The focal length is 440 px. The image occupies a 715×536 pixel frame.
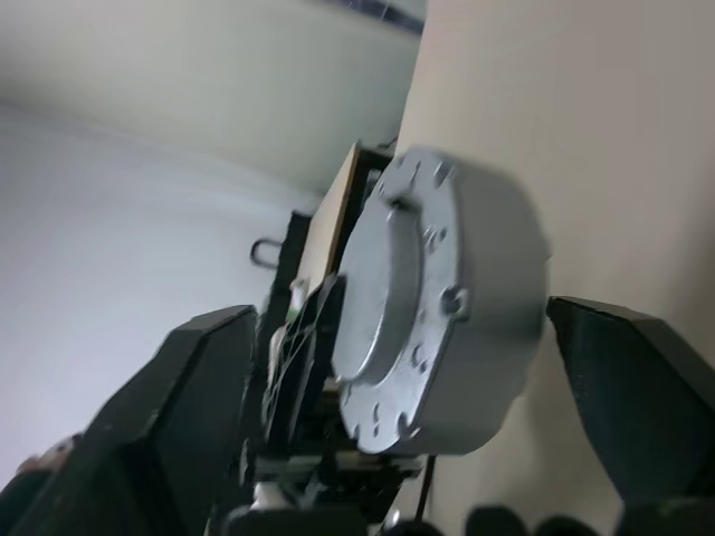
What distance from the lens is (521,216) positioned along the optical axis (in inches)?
4.03

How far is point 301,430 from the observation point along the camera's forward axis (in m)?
0.162

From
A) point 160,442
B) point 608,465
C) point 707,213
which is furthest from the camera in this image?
point 707,213

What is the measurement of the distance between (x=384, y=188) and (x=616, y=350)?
0.077 m

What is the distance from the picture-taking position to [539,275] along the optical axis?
9.6cm

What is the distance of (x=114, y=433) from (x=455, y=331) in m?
0.061

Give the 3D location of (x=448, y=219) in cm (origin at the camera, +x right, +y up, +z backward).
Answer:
(2.1, 1.0, -9.6)

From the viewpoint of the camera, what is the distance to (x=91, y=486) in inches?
2.00

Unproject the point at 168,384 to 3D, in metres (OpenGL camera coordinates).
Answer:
(-0.027, -0.017, -0.064)

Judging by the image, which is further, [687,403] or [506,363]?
[506,363]

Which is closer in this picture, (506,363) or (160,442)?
(160,442)

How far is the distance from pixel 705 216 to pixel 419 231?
10.2cm

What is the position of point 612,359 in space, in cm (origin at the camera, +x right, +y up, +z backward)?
(4.8, -1.7, -8.0)

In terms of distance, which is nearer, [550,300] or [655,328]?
[655,328]

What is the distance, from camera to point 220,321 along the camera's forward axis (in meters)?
0.084

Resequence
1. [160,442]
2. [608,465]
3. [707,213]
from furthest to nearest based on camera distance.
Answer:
[707,213], [608,465], [160,442]

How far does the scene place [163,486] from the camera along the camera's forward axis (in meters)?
0.058

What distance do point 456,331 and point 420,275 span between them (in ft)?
0.066

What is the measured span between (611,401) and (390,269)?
0.171 ft

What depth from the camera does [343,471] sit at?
0.161 metres

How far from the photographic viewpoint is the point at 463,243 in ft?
0.297

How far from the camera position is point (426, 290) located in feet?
0.326

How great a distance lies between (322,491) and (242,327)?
9.7 centimetres
